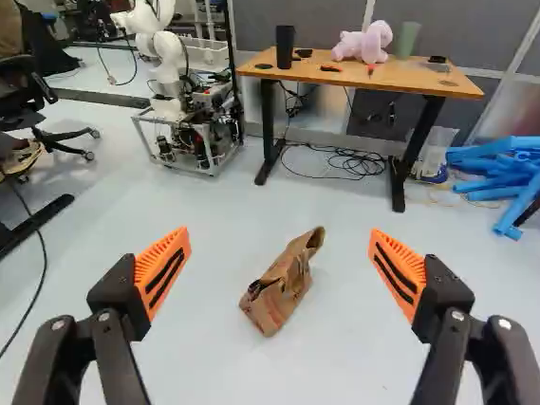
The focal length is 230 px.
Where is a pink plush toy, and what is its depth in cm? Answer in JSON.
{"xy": [366, 44], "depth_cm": 110.3}
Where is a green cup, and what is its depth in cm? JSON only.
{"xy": [409, 37], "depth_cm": 115.9}
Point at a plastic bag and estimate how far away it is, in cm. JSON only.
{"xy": [431, 158], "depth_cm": 136.1}
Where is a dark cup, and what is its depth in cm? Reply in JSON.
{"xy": [283, 47], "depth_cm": 95.6}
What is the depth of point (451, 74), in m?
1.034
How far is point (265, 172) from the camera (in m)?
1.524
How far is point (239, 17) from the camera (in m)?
1.353
